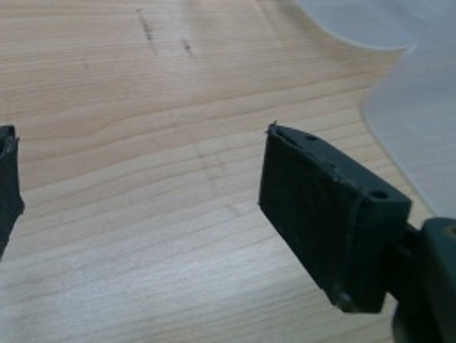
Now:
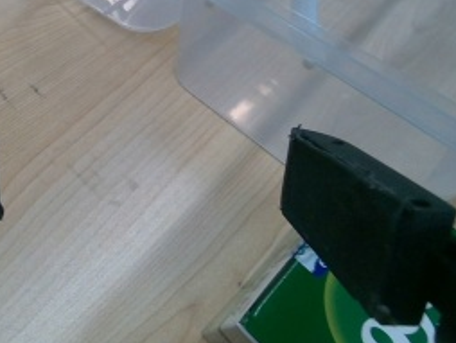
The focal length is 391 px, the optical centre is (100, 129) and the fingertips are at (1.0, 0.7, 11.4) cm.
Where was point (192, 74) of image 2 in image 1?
[384, 118]
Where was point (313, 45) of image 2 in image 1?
out of view
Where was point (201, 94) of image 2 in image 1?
[390, 145]
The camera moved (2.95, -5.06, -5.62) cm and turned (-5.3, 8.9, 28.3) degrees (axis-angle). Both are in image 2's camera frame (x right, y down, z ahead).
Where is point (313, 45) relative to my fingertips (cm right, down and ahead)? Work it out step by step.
In image 1: out of view, so can't triangulate
Depth: about 17.2 cm
Right of the camera = (x - centre x) * depth / focal length = (313 - 100) * 17.2 / 391 = 9.4 cm
Down from the camera = (y - centre y) * depth / focal length = (45 - 129) * 17.2 / 391 = -3.7 cm
Offset = (right, down, depth) - fingertips = (9.4, -3.7, 17.2) - (1.0, 0.7, 11.4) = (8.4, -4.4, 5.8) cm
Between the fingers? no
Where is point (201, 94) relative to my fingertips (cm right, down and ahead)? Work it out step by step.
In image 1: (390, 145)
Lens distortion: small
With the camera's turn undone = (390, 145) rotated by (5.3, -8.9, -28.3) degrees = (278, -5)
Parallax in y = -5 - 94 = -99 px
Pixels from centre = -5 - 129 = -134 px
Depth = (focal length * move down - pixels from centre * move ahead) / parallax = (391 * (-5.06) - (-134) * (-5.62)) / (-99) = (-1978.46 - 753.08) / (-99) = -2731.54 / (-99) = 27.6 cm
Right of the camera = (x - centre x) * depth / focal length = (201 - 100) * 27.6 / 391 = 7.1 cm
Down from the camera = (y - centre y) * depth / focal length = (94 - 129) * 27.6 / 391 = -2.5 cm
Offset = (right, down, depth) - fingertips = (7.1, -2.5, 27.6) - (1.0, 0.7, 11.4) = (6.1, -3.2, 16.2) cm
Between the fingers? no
